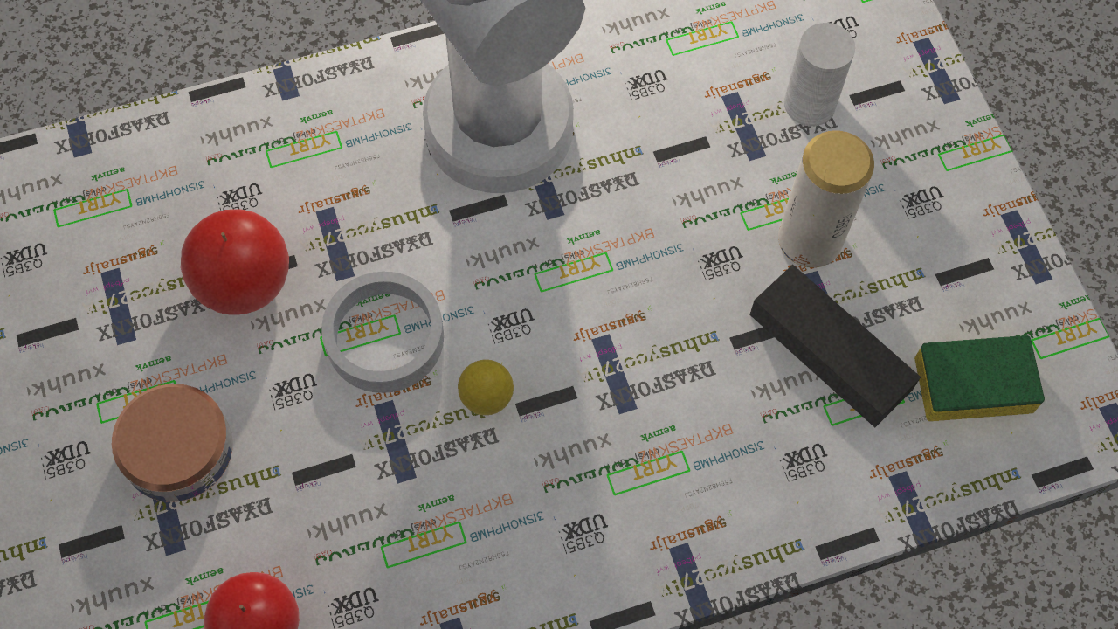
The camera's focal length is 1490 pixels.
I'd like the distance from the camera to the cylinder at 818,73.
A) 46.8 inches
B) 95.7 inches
A)

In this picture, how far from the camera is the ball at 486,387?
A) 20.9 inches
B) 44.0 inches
B)

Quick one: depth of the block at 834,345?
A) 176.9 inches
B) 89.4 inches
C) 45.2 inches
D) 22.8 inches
C)

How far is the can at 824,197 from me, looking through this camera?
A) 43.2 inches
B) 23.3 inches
A)

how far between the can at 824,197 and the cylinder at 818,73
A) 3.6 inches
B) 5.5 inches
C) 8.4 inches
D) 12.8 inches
B)

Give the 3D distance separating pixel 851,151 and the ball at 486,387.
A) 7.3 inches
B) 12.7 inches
B)

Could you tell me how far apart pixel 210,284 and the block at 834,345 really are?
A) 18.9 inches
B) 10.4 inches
A)

